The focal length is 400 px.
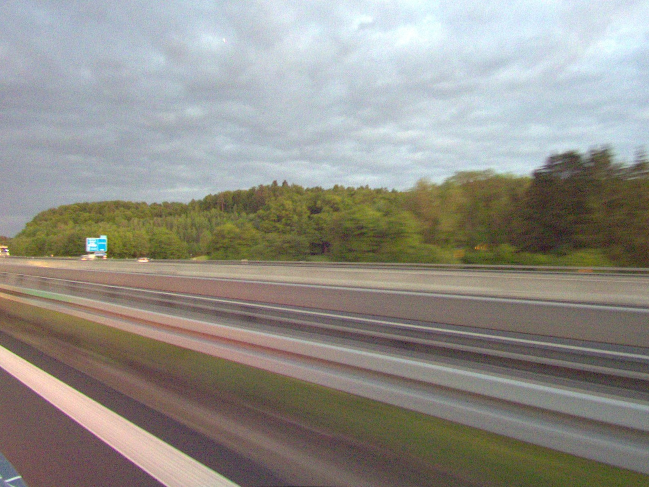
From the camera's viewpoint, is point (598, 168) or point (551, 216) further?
point (551, 216)

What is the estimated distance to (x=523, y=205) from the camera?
7824cm

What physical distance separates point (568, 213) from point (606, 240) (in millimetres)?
6946

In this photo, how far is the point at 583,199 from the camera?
220 feet

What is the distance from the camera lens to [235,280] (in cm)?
2775

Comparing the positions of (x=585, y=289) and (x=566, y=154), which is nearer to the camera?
(x=585, y=289)

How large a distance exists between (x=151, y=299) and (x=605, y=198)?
7092cm

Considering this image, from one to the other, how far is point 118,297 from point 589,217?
68061 mm

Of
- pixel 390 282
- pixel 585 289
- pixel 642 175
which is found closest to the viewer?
pixel 585 289

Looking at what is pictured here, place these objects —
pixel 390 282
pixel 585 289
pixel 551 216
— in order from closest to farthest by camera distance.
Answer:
pixel 585 289, pixel 390 282, pixel 551 216

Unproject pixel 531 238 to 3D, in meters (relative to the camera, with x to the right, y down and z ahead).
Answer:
(35.44, -0.86, 71.66)

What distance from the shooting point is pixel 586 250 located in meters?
62.4

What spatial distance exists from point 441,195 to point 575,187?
2107 centimetres

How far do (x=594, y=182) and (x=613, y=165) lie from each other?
3721 mm

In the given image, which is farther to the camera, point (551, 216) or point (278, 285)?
point (551, 216)

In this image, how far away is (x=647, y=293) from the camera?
47.6ft

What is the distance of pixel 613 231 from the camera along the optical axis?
2418 inches

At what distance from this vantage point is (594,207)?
6228cm

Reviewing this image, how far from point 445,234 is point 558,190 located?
749 inches

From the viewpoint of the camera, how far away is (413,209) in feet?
243

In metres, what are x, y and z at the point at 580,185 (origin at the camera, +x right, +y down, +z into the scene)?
(40.35, -8.91, 66.54)

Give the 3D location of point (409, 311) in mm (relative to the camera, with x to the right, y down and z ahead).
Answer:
(2691, 2119, 13109)

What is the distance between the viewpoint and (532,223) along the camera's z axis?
242 feet
